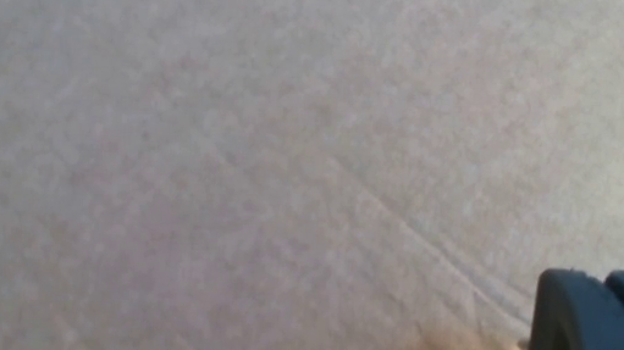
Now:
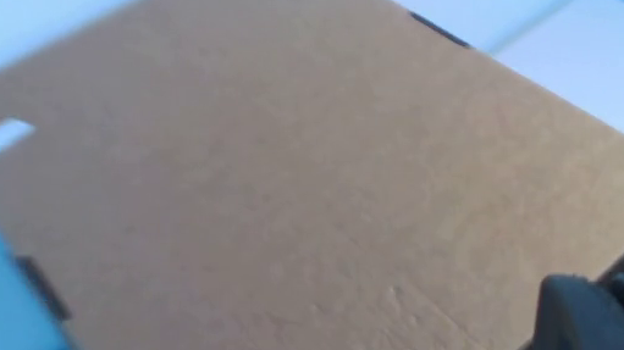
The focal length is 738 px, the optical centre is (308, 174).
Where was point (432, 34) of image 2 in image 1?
out of view
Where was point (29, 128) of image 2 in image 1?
out of view
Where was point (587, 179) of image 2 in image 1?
out of view
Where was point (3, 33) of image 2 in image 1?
out of view
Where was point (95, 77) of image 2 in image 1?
out of view
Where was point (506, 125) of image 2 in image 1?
out of view
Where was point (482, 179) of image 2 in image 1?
out of view
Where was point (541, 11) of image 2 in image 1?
out of view
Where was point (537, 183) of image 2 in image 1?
out of view
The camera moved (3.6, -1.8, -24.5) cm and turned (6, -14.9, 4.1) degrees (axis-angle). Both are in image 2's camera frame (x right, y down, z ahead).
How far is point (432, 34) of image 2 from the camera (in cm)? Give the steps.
Same point in image 1: out of view, so can't triangulate
Estimated depth ≈ 40.3 cm
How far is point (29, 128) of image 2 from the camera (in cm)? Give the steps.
Same point in image 1: out of view, so can't triangulate
Estimated depth ≈ 38.1 cm
